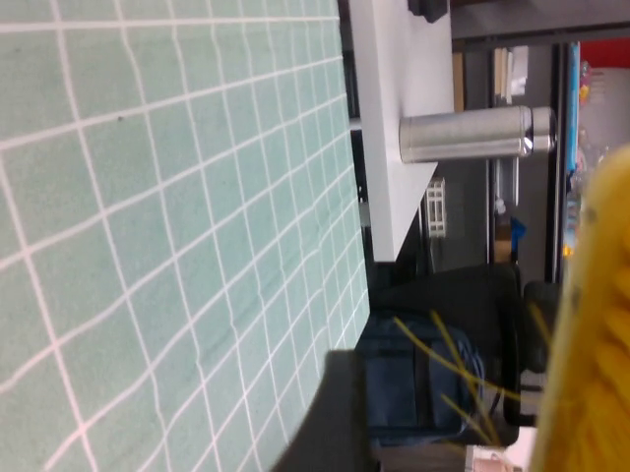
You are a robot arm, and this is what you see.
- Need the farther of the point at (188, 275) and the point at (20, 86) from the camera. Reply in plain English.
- It's the point at (188, 275).
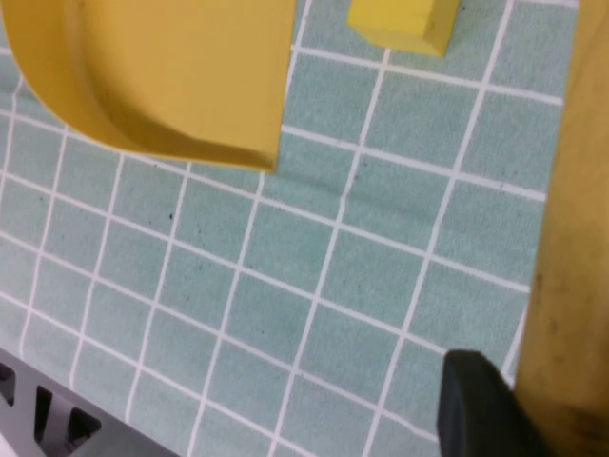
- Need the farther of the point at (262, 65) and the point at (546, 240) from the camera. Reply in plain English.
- It's the point at (262, 65).
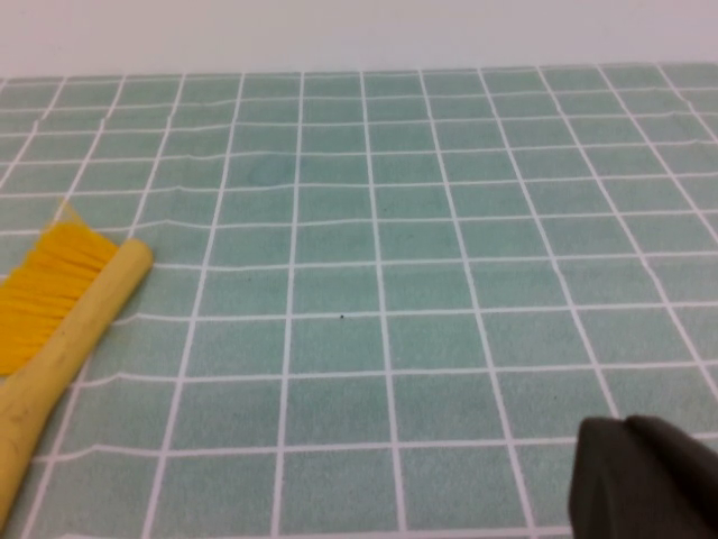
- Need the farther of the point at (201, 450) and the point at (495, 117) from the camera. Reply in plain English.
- It's the point at (495, 117).
